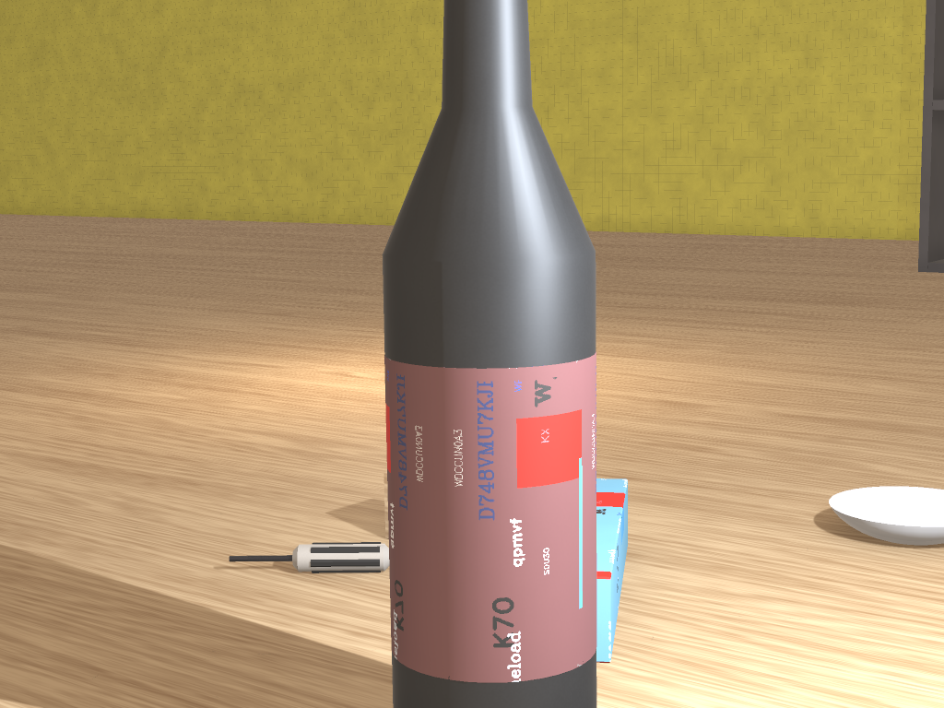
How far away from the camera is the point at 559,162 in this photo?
360.1 cm

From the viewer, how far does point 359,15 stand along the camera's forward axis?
12.841ft

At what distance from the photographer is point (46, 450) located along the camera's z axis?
1091mm

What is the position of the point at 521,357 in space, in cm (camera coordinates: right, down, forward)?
(1.7, 0.1, 48.7)

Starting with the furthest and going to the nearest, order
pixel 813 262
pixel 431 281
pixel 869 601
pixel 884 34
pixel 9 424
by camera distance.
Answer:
1. pixel 884 34
2. pixel 813 262
3. pixel 9 424
4. pixel 869 601
5. pixel 431 281

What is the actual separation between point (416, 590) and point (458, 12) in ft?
0.658

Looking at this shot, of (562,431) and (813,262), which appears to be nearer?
(562,431)

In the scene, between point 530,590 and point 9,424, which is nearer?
point 530,590

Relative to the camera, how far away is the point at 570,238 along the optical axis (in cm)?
49.6

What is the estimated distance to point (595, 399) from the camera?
1.700 feet

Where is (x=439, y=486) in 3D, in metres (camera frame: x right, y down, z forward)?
(-0.011, 0.045, 0.497)

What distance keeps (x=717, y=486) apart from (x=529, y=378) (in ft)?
1.596

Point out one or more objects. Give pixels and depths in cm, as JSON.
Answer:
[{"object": "screwdriver", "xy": [332, 558], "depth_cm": 76.3}]

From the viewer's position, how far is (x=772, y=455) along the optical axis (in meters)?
1.036

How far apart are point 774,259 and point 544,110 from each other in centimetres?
109.4

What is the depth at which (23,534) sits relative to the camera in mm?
856

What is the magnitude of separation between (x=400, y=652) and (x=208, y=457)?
1.840 feet

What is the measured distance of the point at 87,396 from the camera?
1321 mm
